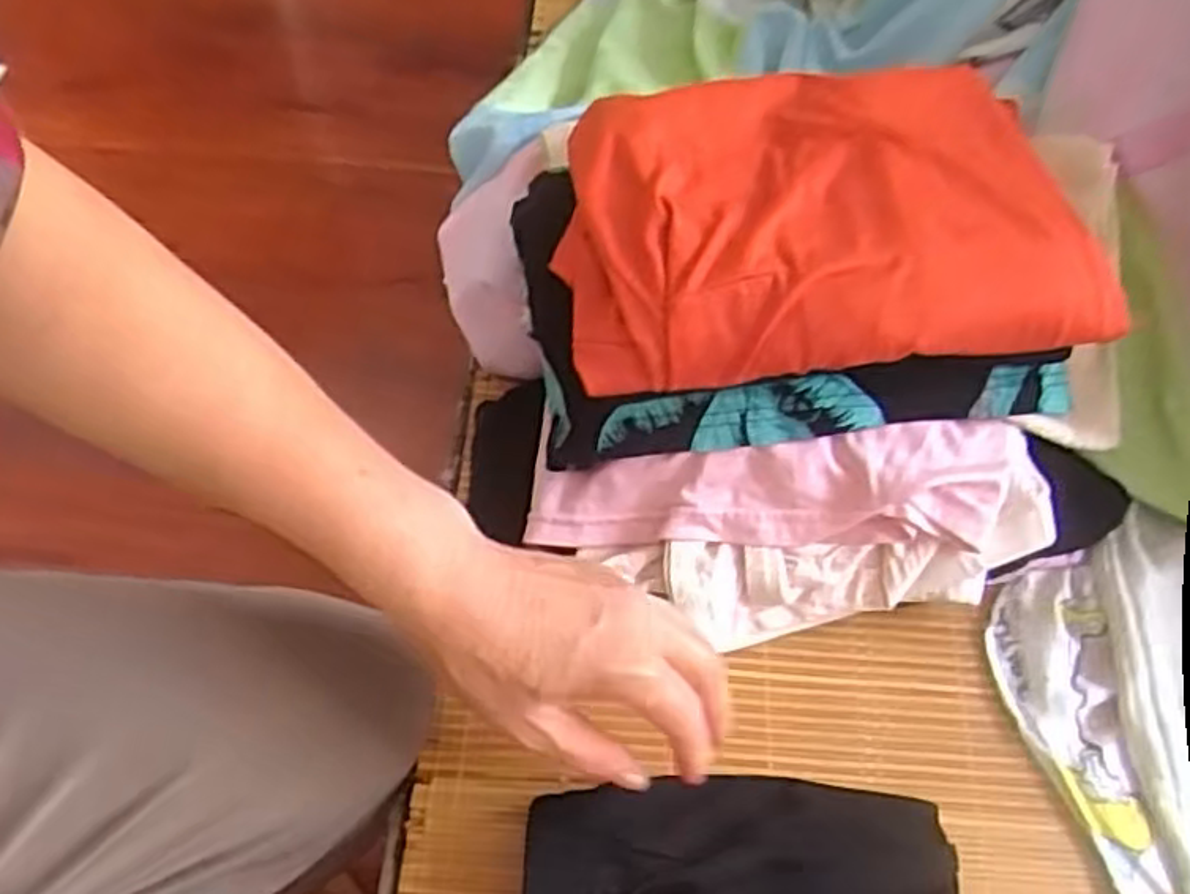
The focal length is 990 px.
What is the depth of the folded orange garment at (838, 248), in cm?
48.3
